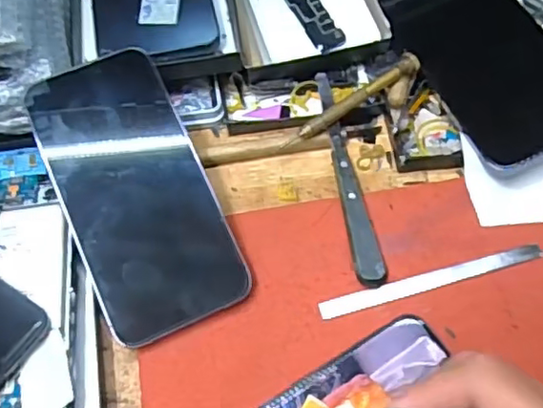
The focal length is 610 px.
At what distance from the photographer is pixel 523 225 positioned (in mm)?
357

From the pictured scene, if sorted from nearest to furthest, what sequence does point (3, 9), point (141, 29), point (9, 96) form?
point (3, 9) < point (9, 96) < point (141, 29)

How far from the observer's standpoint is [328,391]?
0.991ft

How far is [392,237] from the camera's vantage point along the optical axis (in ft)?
1.162

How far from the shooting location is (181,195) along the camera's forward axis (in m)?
0.334

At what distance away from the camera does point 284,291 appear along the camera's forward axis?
0.336 m

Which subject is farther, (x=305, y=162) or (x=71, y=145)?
(x=305, y=162)

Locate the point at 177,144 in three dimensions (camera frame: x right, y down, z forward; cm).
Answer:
(-5.3, -3.3, 33.9)

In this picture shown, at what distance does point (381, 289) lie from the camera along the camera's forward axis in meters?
0.335

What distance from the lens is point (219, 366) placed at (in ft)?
1.036

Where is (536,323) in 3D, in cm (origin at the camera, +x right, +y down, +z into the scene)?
(13.8, 6.2, 32.6)

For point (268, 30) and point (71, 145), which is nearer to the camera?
point (71, 145)

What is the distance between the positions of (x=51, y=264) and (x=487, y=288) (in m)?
0.237

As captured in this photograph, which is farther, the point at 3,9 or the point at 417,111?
the point at 417,111

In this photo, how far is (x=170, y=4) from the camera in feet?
1.274

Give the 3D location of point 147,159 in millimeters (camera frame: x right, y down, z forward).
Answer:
(-68, -25, 335)

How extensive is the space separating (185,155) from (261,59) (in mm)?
102

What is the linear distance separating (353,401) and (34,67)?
9.90 inches

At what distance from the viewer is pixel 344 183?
35.8 centimetres

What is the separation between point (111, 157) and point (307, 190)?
119mm

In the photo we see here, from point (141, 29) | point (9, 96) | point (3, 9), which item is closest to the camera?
point (3, 9)

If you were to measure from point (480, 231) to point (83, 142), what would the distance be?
231 millimetres

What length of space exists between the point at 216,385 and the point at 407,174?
6.81 inches
